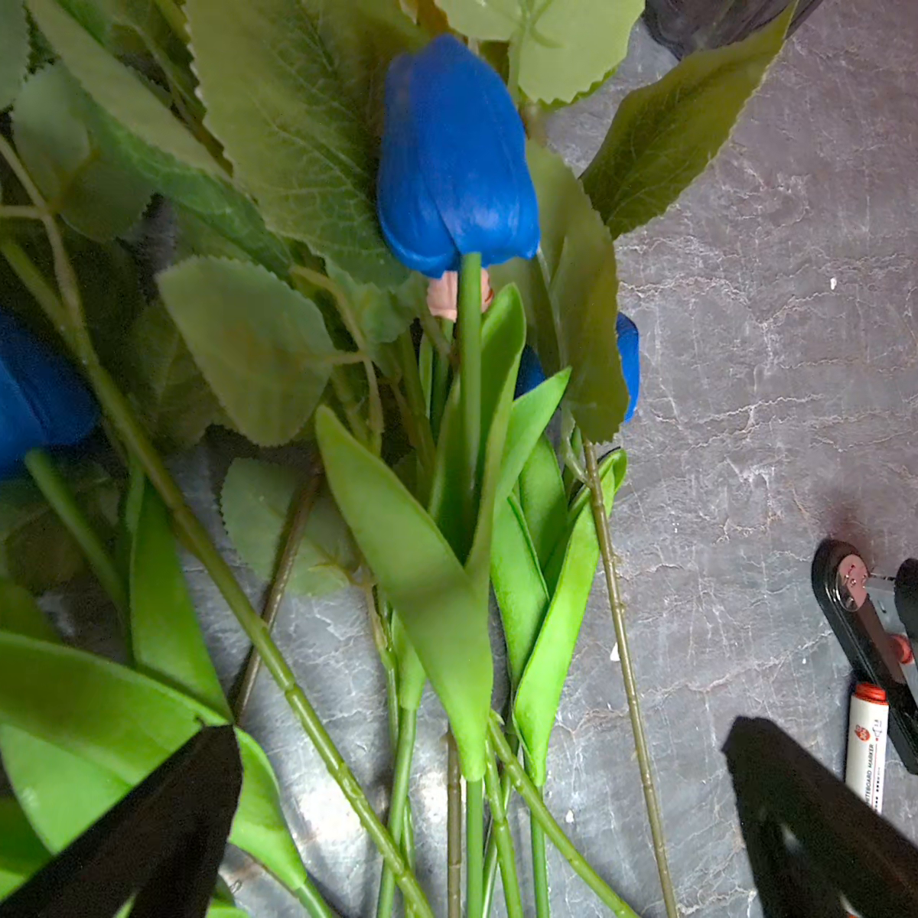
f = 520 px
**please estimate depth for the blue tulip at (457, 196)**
9.8 cm.

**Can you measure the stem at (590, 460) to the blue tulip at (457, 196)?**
11.0 cm.

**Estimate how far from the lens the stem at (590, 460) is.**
18.7 cm.

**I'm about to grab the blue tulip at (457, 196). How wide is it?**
2.9 cm.

